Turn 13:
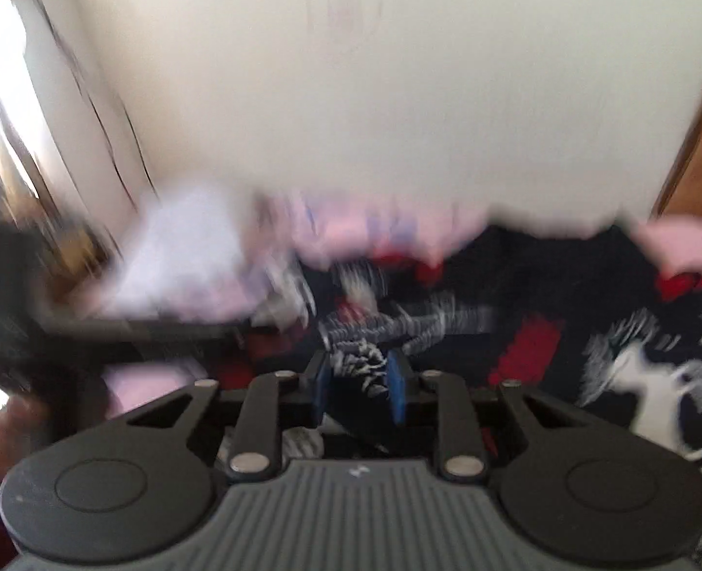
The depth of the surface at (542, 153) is 0.231 m.
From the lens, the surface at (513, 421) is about 0.069 m away.
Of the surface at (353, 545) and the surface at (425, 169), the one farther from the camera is the surface at (425, 169).
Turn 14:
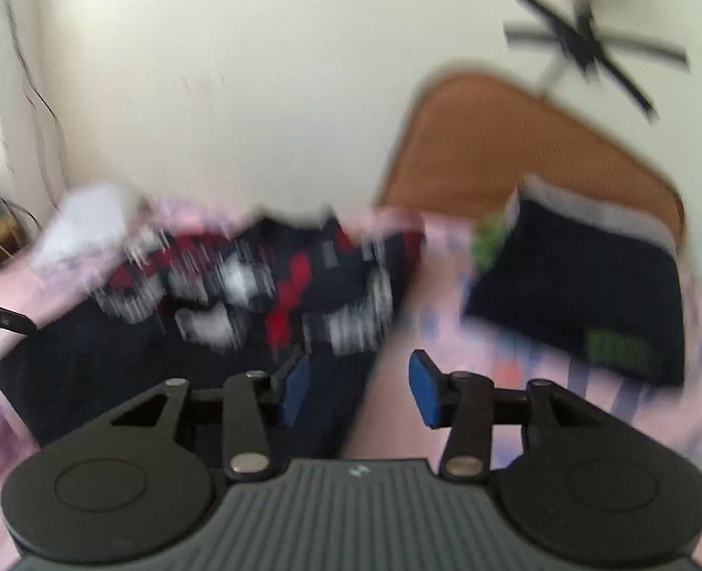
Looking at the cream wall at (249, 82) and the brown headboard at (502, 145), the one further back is the cream wall.
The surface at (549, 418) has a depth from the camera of 0.068 m.
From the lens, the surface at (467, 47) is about 0.305 m away.
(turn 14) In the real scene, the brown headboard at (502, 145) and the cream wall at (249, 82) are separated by 0.326 m, point to point.
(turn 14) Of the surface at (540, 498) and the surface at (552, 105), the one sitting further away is the surface at (552, 105).
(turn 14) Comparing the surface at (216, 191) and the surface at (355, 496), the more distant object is the surface at (216, 191).
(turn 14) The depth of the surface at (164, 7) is 0.370 m.
